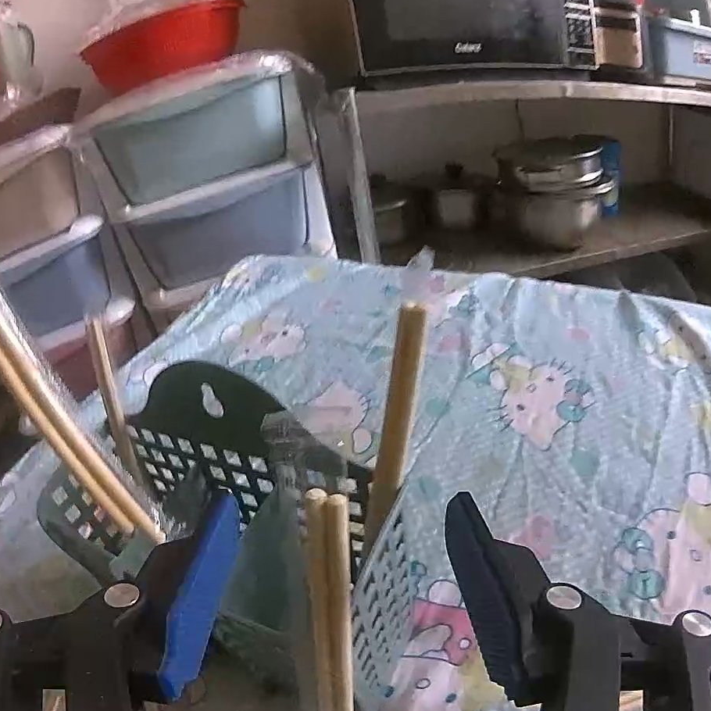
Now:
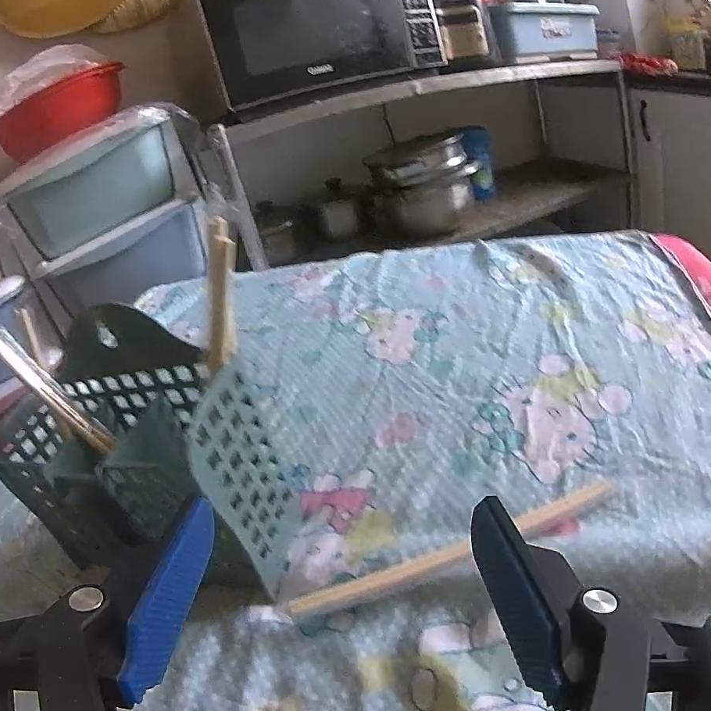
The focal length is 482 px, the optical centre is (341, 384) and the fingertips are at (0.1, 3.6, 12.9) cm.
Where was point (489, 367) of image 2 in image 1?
[636, 476]
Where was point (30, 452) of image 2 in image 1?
[73, 521]
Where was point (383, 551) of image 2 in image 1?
[503, 704]
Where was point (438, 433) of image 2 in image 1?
[577, 555]
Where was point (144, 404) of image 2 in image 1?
[250, 487]
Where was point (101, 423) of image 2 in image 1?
[182, 501]
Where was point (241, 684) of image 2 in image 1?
out of view
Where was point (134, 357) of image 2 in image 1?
[246, 438]
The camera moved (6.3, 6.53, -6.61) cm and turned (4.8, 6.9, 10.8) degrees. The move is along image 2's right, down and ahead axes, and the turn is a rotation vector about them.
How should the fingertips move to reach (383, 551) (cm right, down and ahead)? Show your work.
In image 1: (503, 704)
Lens distortion: too large to triangulate
Depth by eye ≈ 25.0 cm
Right of the camera ≈ 2.3 cm
Down from the camera ≈ 9.0 cm
From the fingertips = (right, down, depth) − fingertips = (2.3, 9.0, 25.0) − (0.1, 3.6, 12.9) = (2.2, 5.4, 12.1) cm
Would closing now pinch that exact spot? no
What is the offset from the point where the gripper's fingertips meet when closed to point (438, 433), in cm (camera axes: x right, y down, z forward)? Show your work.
In image 1: (577, 555)
Lens distortion: too large to triangulate
Depth by eye ≈ 32.4 cm
Right of the camera = (x − centre x) × depth ÷ focal length = (438 − 341) × 32.4 ÷ 482 = 6.5 cm
Down from the camera = (y − centre y) × depth ÷ focal length = (433 − 384) × 32.4 ÷ 482 = 3.3 cm
From the fingertips = (right, down, depth) − fingertips = (6.5, 3.3, 32.4) − (0.1, 3.6, 12.9) = (6.4, -0.3, 19.5) cm
Would closing now pinch that exact spot? no
